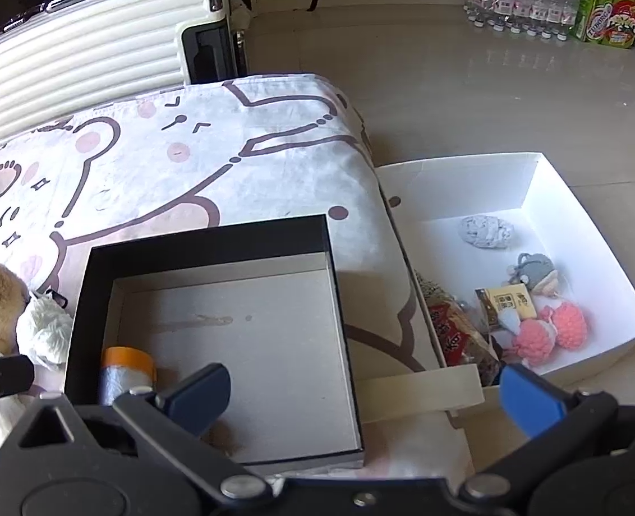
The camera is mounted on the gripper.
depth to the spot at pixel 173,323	34 centimeters
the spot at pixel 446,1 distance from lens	127 centimeters
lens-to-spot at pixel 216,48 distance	57 centimeters
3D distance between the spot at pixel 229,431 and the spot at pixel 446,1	154 centimeters
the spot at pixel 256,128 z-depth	51 centimeters
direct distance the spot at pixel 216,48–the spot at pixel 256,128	18 centimeters
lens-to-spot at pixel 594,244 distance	45 centimeters
